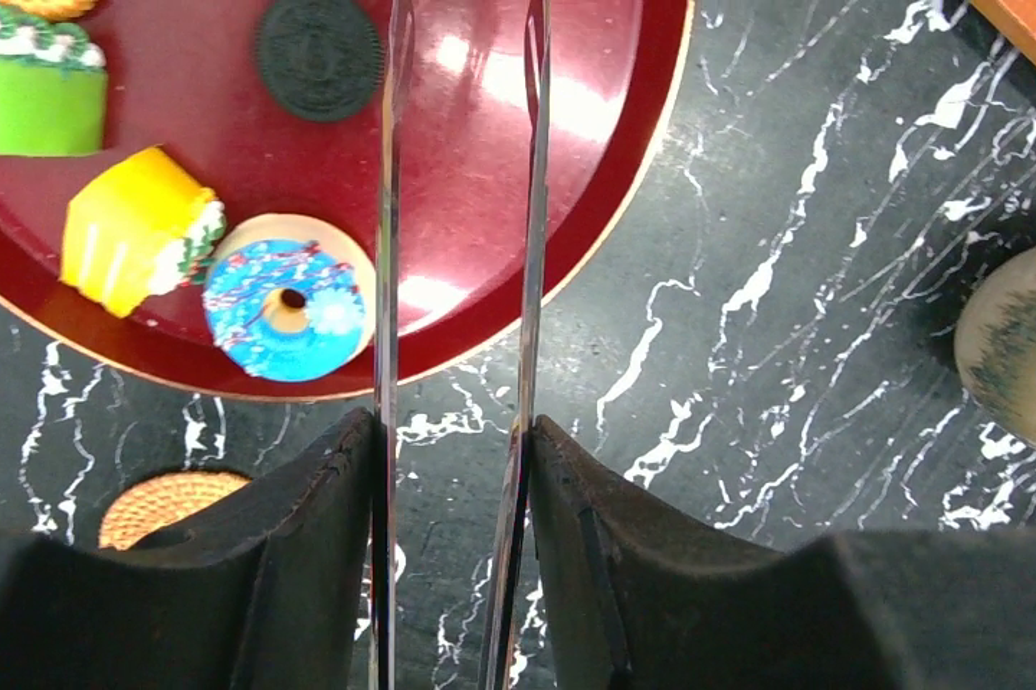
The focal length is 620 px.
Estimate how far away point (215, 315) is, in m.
0.24
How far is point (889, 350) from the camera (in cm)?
31.2
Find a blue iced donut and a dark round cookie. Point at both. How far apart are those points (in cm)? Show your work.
Blue iced donut: pixel (315, 295), depth ≈ 23.3 cm
Dark round cookie: pixel (320, 58), depth ≈ 22.5 cm
Difference in the image plane ≈ 8.6 cm
Depth difference = 23.3 − 22.5 = 0.8 cm
Total distance = √(difference in the image plane² + depth difference²) = √(8.6² + 0.8²) = 8.6 cm
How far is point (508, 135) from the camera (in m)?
0.25
